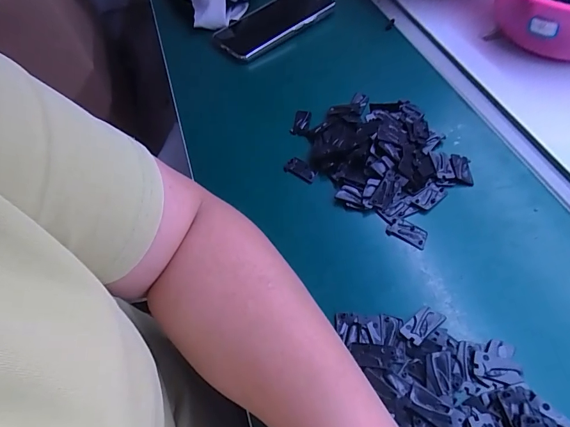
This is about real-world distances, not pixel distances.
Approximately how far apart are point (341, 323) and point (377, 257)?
6.5 centimetres

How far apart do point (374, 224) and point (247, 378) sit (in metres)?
0.18

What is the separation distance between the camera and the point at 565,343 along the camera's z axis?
10.84 inches

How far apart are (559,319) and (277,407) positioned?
217 mm

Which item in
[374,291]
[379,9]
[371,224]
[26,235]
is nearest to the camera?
[26,235]

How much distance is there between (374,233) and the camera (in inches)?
13.42

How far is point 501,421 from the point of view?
249 mm

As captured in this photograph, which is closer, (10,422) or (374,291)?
(10,422)

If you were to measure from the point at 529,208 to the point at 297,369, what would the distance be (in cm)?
25.4

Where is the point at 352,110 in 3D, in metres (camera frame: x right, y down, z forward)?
(0.073, -0.110, 0.421)

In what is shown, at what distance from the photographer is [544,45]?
0.41 meters

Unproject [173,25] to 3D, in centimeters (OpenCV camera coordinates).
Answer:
(-16.2, -27.3, 57.2)

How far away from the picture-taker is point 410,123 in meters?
0.40

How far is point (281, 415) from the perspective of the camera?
214 mm

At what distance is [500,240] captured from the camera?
0.33m

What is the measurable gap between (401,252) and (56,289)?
0.821 ft

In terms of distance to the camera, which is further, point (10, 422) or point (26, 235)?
point (26, 235)

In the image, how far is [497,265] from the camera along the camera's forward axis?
0.31m

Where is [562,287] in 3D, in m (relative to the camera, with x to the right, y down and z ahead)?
(0.211, 0.057, 0.300)

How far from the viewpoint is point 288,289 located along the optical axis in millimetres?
246

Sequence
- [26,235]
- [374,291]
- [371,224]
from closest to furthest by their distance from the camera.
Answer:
[26,235], [374,291], [371,224]

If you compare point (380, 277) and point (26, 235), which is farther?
point (380, 277)
